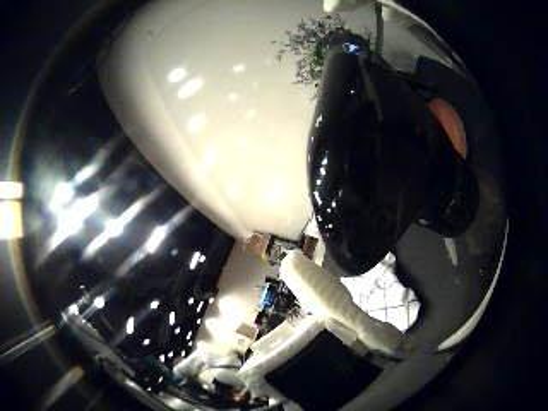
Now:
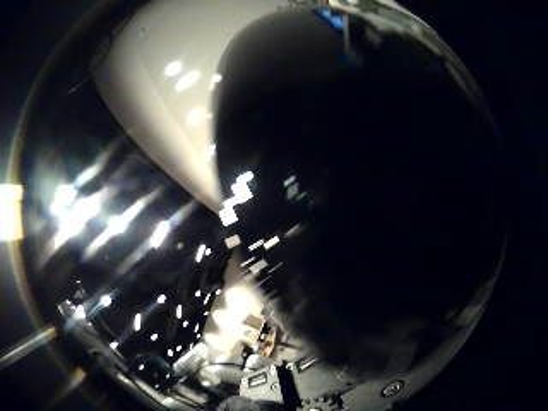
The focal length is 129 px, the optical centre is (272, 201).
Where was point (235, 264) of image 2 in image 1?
[229, 273]
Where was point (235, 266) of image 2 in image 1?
[229, 274]
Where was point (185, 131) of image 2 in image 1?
[187, 140]
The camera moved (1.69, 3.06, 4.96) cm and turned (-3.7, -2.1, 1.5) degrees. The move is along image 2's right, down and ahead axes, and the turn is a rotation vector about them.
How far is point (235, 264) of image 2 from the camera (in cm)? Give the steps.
In image 1: (229, 273)
Lens distortion: too large to triangulate
Depth by eye ≈ 535.6 cm
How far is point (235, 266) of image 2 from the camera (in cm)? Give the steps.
In image 1: (229, 274)
Lens distortion: too large to triangulate
Depth by eye ≈ 532.9 cm
